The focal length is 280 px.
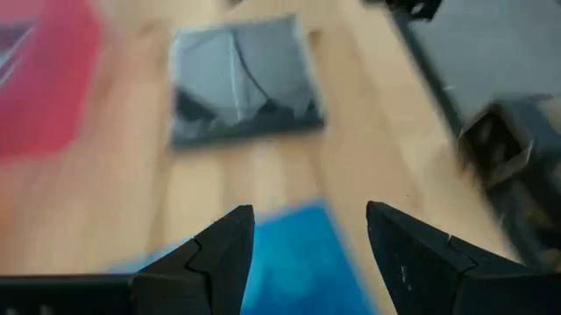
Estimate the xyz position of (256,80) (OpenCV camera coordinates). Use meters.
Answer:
(-0.023, -0.067, 0.241)

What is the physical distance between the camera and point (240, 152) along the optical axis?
0.219m

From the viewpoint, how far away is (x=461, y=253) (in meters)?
0.066

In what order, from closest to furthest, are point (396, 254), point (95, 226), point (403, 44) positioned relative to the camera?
1. point (396, 254)
2. point (95, 226)
3. point (403, 44)

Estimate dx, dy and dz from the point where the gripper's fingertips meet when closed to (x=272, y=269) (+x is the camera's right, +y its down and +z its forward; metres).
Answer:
(-0.017, 0.046, 0.060)

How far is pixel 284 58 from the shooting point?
0.254 metres

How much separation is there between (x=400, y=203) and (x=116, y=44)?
11.88 inches

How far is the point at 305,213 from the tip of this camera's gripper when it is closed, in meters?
0.083

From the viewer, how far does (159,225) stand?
19.2cm

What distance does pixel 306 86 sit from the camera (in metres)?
0.237

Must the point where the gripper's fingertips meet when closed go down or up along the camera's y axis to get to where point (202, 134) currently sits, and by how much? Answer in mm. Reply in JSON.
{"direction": "up", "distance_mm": 39}

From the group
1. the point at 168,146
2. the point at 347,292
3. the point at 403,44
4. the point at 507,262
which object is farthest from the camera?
the point at 403,44

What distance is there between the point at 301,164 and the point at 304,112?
0.042 metres

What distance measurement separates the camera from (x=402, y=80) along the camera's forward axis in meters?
0.253

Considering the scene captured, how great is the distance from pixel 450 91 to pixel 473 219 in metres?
0.116

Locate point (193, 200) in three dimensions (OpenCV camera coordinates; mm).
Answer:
(-63, 29, 200)

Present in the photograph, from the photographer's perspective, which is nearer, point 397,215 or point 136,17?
point 397,215

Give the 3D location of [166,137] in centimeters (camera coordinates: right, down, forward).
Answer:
(-9.4, -1.8, 22.7)

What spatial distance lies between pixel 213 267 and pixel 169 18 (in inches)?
12.38

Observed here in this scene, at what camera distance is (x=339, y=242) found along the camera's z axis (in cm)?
17.8

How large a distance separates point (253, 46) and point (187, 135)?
0.107 metres

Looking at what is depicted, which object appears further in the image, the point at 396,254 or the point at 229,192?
the point at 229,192

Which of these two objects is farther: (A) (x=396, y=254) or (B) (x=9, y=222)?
(B) (x=9, y=222)

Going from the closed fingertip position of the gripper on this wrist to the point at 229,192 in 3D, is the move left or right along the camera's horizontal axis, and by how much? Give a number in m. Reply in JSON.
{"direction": "left", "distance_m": 0.048}

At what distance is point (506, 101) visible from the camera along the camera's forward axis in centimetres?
17.3

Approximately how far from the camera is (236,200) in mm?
200

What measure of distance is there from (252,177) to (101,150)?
0.404 ft
